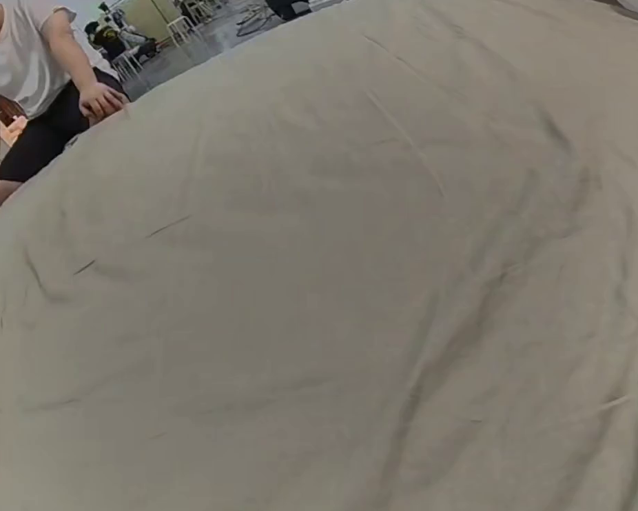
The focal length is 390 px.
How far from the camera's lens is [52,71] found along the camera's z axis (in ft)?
3.635

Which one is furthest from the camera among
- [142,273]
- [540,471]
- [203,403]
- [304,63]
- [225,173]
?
[304,63]

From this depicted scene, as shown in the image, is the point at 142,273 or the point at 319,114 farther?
the point at 319,114

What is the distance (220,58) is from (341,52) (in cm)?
44.7

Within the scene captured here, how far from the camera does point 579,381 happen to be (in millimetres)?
142

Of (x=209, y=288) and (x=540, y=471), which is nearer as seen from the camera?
(x=540, y=471)

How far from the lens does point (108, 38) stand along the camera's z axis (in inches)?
199.67

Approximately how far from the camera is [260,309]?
23.1 cm

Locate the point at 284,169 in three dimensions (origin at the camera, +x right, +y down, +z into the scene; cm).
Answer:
(-2.7, -7.4, 33.8)

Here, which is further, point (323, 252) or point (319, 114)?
point (319, 114)

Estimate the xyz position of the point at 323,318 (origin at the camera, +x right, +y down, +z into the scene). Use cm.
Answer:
(0.3, 3.4, 21.1)

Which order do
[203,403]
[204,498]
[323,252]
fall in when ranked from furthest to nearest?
[323,252] > [203,403] > [204,498]

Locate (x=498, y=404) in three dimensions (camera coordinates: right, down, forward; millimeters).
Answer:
(78, 57, 148)

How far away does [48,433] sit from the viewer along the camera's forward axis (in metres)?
0.216

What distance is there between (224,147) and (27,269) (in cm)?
32.6

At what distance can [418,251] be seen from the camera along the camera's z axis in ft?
0.731

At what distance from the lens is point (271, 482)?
0.499ft

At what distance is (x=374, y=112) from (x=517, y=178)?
162 mm

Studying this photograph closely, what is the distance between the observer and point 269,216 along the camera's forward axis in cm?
29.6

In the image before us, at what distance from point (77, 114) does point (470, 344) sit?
4.985ft

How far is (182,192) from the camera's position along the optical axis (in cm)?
38.6

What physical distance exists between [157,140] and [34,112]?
109.4 centimetres

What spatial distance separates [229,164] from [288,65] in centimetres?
27.3
